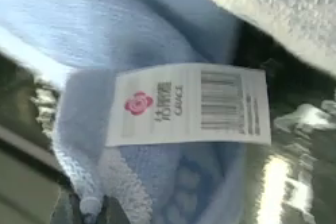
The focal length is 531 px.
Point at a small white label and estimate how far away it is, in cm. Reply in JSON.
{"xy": [190, 105], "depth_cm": 16.8}
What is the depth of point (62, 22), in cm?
20.5
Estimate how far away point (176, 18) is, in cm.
18.5
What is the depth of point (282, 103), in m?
0.209
